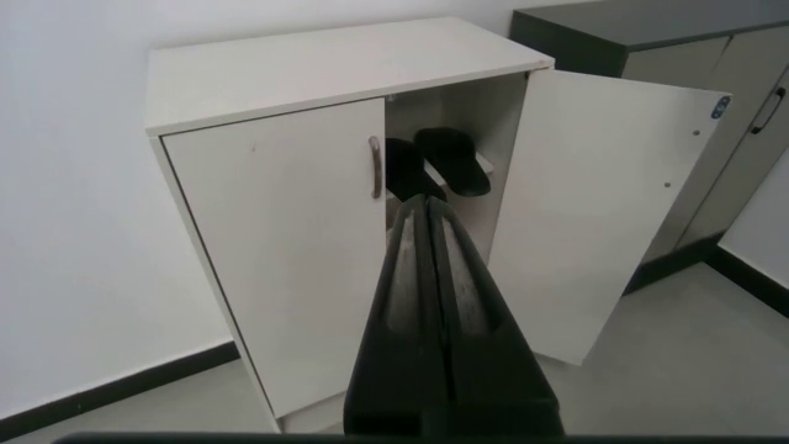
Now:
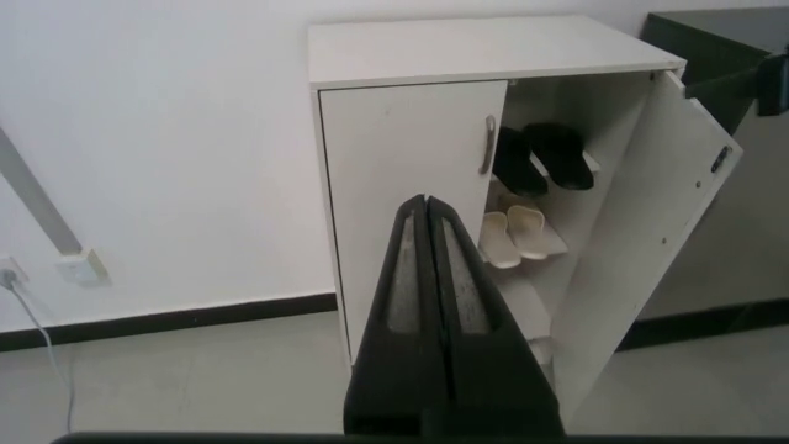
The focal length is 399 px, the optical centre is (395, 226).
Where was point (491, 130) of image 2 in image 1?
[376, 149]
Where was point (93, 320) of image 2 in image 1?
out of view
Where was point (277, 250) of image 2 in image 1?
[170, 304]
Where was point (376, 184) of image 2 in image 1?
[259, 226]
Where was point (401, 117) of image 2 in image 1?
[271, 151]
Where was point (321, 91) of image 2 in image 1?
[163, 137]
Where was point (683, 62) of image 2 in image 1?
[552, 60]
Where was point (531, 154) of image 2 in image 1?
[426, 163]
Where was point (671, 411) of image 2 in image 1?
[593, 380]
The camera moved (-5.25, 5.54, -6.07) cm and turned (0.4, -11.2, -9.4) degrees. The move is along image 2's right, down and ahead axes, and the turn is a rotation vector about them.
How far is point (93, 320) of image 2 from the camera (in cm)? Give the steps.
In image 1: out of view, so can't triangulate
Estimated depth ≈ 120.1 cm
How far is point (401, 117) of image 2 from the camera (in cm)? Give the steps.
In image 1: (271, 151)
Lens distortion: small
Corrected for the turn = (271, 151) rotated by (-0.4, 11.2, 9.4) degrees = (365, 144)
Shift in x = 365 − 401 = -36 px
Pixels from centre = 365 − 395 = -30 px
Depth = (focal length × move right − pixels from centre × move ahead) / shift = (399 × (-5.25) − (-30) × (-6.07)) / (-36) = (-2094.75 − 182.1) / (-36) = -2276.85 / (-36) = 63.2 cm
